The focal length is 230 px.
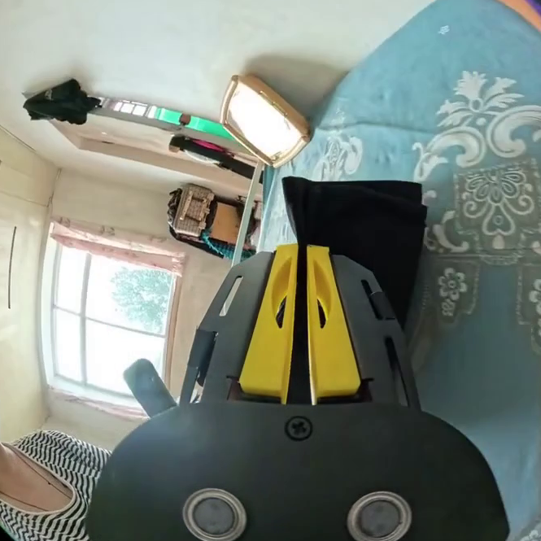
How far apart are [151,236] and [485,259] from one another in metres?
3.888

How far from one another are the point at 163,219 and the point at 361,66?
3.515 meters

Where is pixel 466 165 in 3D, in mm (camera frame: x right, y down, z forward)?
(283, -150, 228)

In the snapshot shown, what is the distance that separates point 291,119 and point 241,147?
583mm

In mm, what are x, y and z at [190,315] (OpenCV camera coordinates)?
(-1328, 743, 3661)

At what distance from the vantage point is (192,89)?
88.2 cm

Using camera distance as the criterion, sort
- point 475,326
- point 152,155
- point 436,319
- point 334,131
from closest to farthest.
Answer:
point 475,326
point 436,319
point 334,131
point 152,155

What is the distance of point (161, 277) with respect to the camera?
3726 mm

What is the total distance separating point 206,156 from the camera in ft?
4.340

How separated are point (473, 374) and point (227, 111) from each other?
4.268ft

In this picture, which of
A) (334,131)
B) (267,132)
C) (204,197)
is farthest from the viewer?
(204,197)

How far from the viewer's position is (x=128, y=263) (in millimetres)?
3544

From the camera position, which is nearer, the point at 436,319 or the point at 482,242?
the point at 482,242

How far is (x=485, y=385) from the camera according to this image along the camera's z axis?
0.162 meters

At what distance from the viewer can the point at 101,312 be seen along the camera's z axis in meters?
3.563

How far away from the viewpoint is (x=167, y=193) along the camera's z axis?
3.278 m

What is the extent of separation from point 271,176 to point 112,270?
362.1cm

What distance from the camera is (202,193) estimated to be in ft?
8.779

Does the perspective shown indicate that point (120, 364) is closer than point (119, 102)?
No

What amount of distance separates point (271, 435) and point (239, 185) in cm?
266.8

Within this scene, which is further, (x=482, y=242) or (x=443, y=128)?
(x=443, y=128)

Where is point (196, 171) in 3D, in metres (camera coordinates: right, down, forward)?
(-0.843, -1.071, 2.316)

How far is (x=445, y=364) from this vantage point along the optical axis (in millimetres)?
222
